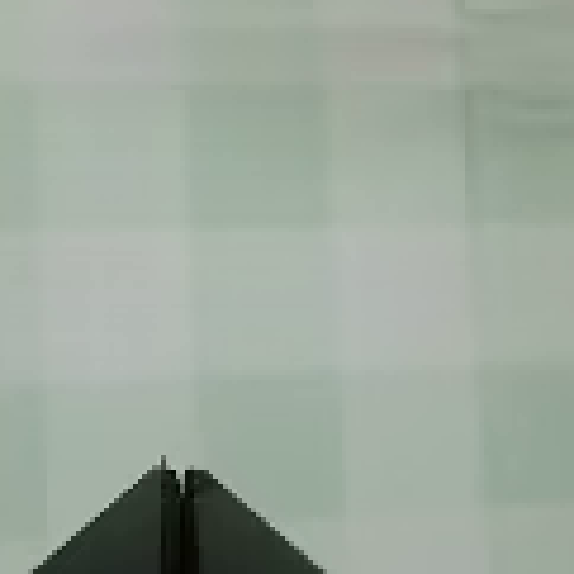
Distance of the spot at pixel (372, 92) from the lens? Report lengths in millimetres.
318 mm.
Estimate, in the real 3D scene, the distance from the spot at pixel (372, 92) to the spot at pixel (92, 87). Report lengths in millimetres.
77 mm.
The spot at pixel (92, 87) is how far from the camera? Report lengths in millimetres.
298 mm.
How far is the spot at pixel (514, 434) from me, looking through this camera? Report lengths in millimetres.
316 mm.
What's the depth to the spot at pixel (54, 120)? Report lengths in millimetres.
295 mm.
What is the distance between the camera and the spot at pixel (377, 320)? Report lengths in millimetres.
310 mm.
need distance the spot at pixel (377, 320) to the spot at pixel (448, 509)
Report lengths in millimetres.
55 mm.
